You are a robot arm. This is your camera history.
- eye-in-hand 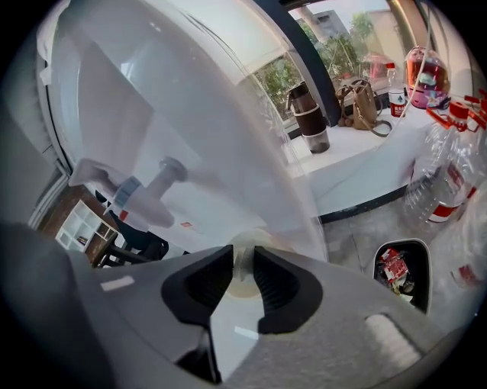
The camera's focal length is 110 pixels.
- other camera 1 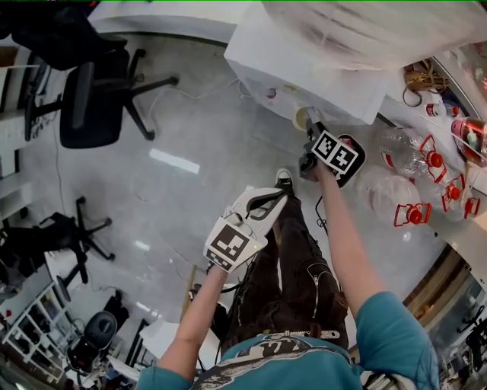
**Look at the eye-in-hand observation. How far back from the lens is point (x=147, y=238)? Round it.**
Approx. 64 centimeters.

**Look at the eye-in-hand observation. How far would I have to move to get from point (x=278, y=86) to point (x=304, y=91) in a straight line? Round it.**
Approx. 45 centimeters.

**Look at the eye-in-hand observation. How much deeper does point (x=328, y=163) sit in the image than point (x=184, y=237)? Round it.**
Approx. 10 centimeters.

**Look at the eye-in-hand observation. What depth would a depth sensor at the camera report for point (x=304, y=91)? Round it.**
Approx. 25 centimeters.

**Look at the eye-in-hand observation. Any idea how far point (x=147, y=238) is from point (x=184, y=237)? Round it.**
Approx. 72 centimeters.

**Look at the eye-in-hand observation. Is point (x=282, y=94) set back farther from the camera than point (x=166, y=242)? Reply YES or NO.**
NO.

